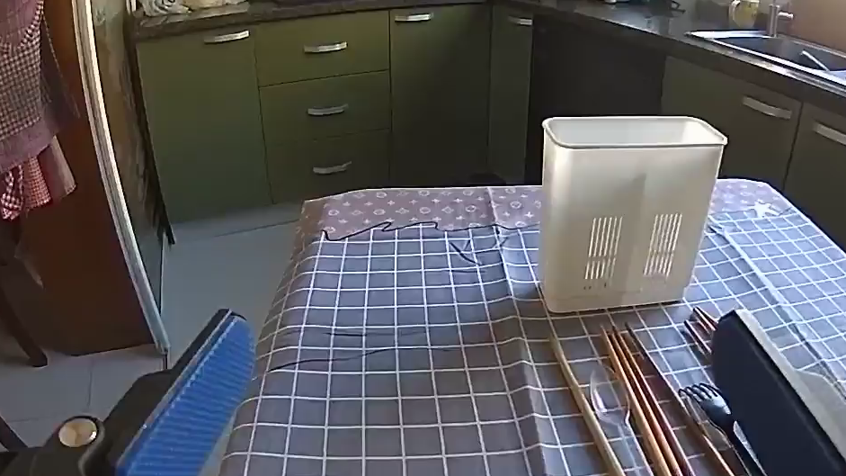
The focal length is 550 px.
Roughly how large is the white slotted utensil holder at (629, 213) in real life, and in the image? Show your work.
Real size ≈ 16.5 cm
Opposite edges: (629, 306), (635, 117)
Size in the image = √((635 - 629)² + (306 - 117)²) = 189 px
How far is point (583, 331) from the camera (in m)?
0.44
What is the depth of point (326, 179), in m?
1.99
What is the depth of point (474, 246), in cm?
56.3
